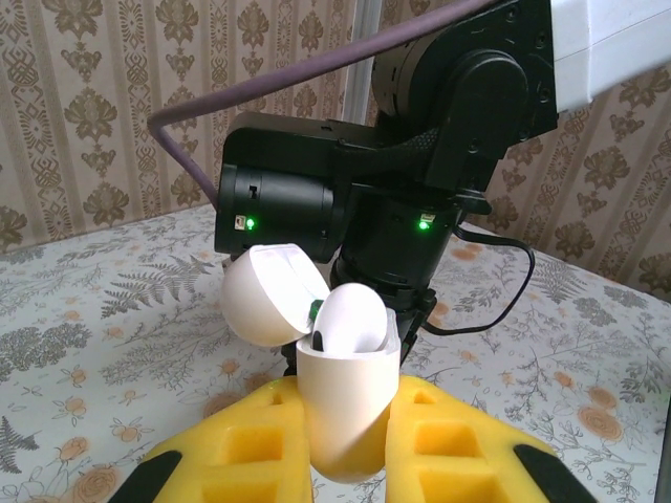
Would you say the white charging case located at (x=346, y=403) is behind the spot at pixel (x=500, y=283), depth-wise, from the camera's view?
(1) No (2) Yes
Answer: (1)
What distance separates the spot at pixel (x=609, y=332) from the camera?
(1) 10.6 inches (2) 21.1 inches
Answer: (2)
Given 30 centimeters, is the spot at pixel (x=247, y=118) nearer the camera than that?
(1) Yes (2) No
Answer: (1)
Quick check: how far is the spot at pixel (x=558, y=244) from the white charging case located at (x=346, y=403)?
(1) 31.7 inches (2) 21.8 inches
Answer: (1)
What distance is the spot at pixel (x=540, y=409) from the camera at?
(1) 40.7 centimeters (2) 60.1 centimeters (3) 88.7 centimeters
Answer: (1)
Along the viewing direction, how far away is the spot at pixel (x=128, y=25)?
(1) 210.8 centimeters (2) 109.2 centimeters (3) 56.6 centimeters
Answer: (3)
